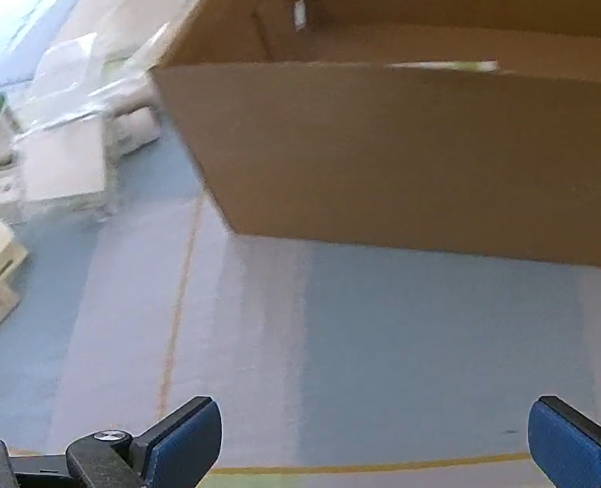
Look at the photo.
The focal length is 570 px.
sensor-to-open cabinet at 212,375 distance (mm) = not in this picture
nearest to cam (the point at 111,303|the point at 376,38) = point at 111,303
